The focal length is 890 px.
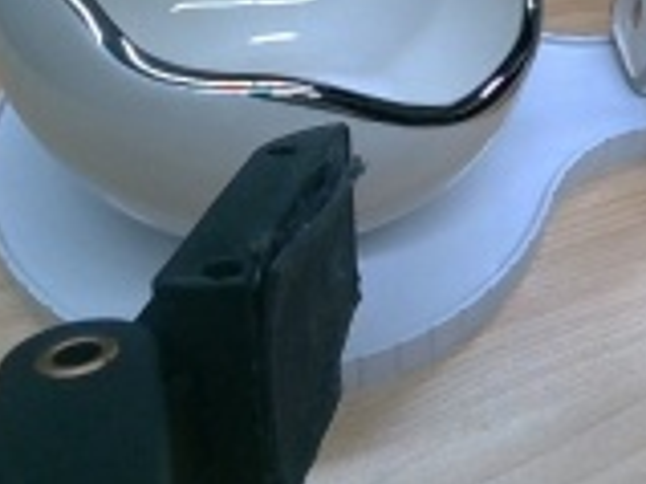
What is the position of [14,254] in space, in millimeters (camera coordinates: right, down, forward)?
(-78, 2, 250)

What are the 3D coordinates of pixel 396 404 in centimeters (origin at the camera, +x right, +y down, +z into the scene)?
(2.0, 4.2, 23.5)

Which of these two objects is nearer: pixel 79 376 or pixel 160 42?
pixel 79 376

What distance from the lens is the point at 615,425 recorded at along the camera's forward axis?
0.23 m

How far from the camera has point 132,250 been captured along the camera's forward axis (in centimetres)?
25.0

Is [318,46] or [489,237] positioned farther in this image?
[318,46]

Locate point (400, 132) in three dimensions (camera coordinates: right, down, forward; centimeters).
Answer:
(1.7, -2.4, 18.9)

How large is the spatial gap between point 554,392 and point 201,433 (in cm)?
17.2

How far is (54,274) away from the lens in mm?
246

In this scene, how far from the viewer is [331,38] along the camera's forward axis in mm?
271

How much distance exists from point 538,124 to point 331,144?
0.625 ft

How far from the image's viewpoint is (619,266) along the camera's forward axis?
0.26 meters

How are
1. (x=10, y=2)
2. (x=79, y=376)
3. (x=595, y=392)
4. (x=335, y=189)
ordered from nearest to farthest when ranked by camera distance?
1. (x=79, y=376)
2. (x=335, y=189)
3. (x=10, y=2)
4. (x=595, y=392)

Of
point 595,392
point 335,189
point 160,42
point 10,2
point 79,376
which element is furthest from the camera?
point 160,42

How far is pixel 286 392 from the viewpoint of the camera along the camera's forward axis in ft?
0.26

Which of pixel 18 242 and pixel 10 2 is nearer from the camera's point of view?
pixel 10 2

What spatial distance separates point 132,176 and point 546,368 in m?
0.12

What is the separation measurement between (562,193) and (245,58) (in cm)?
10.4

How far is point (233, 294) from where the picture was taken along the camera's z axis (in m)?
0.07

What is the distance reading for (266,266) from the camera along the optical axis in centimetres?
7.7

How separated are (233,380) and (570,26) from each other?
27.9 centimetres

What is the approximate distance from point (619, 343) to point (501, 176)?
60mm

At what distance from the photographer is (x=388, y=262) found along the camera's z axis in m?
0.24
